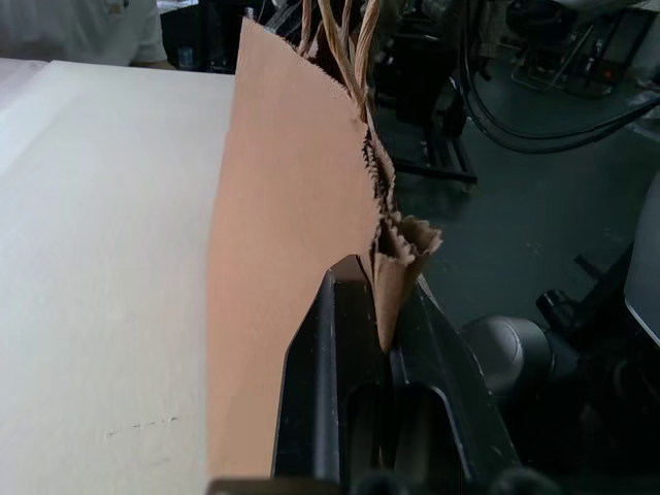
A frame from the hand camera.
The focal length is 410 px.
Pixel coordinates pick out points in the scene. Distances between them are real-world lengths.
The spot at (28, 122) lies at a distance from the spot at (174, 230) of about 8.8 inches.
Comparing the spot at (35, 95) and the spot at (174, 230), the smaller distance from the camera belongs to the spot at (174, 230).
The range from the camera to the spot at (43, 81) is 17.6 inches.
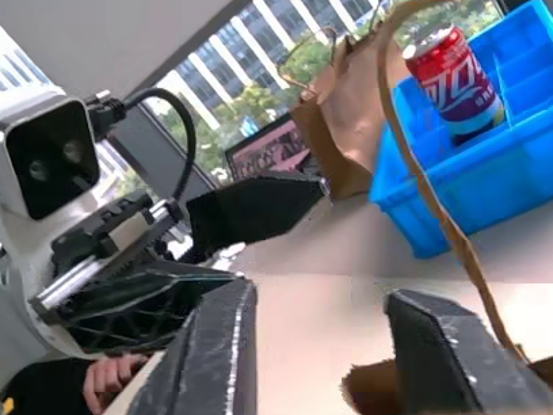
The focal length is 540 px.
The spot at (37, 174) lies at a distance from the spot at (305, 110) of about 20.7 inches.
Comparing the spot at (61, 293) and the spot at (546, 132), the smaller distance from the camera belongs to the spot at (61, 293).
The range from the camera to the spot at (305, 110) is 27.9 inches.
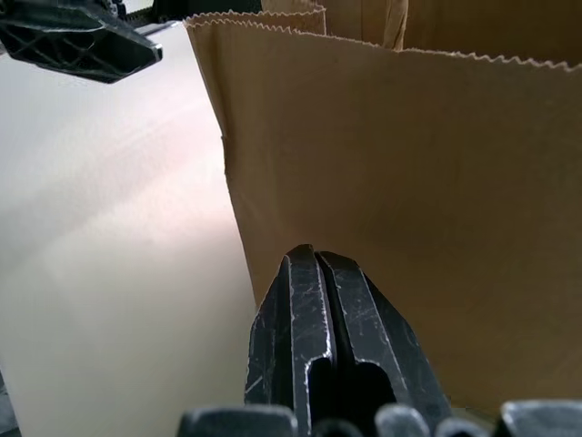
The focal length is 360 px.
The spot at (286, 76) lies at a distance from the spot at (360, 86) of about 0.8 inches.
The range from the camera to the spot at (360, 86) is 2.9 inches.
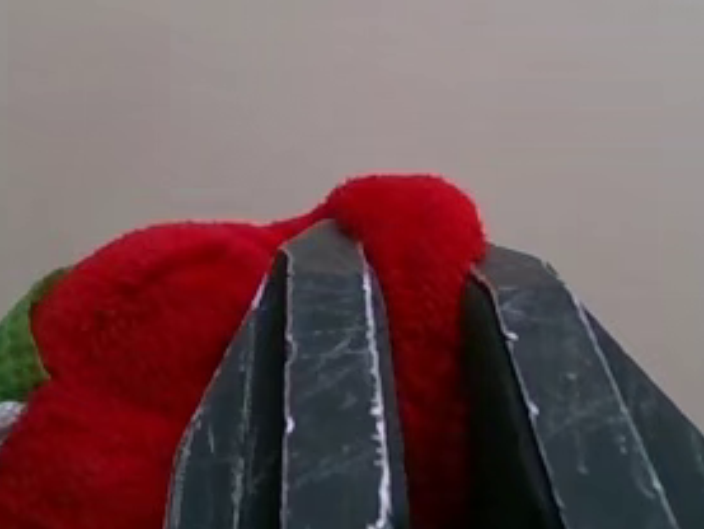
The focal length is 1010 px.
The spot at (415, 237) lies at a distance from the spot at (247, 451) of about 1.1 inches.
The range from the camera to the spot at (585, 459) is 2.6 inches.
